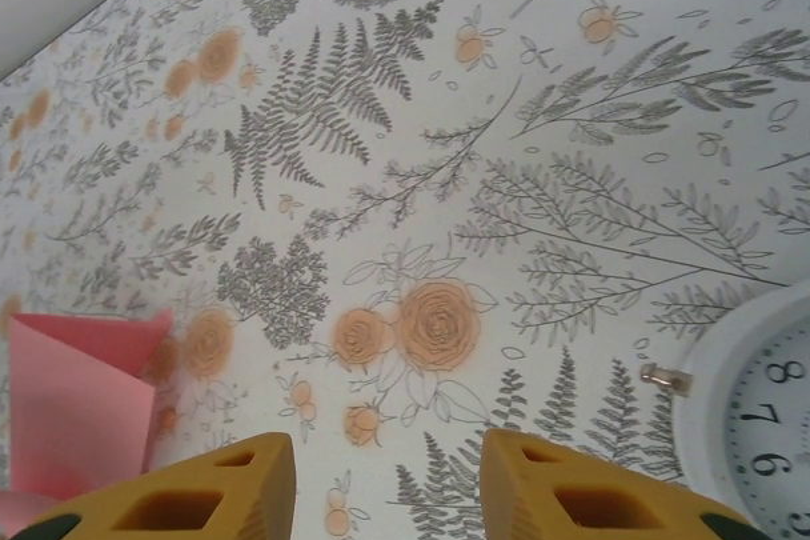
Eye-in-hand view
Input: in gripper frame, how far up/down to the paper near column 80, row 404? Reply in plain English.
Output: Go 129 mm down.
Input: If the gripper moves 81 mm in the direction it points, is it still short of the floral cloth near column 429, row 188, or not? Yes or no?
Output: yes
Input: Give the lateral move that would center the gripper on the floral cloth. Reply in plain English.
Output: Approximately 20 mm right.
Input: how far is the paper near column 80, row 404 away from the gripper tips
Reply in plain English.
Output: I'd put it at 270 mm.
